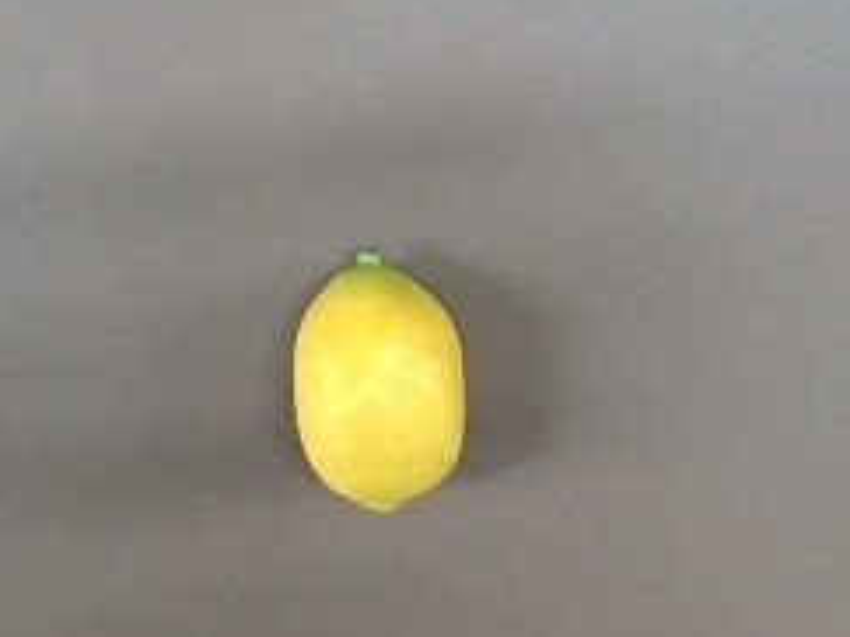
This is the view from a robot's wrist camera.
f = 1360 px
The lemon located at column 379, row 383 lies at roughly 459 millimeters from the camera.
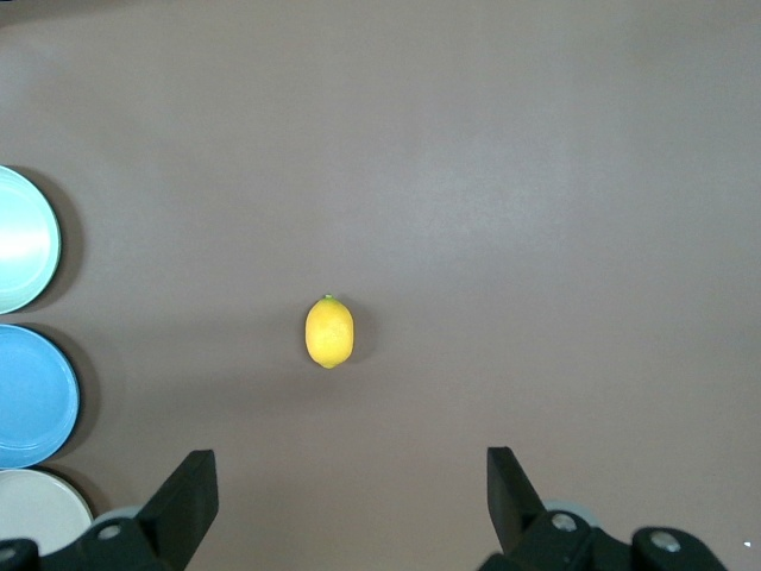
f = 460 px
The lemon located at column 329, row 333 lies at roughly 560 millimeters from the camera.
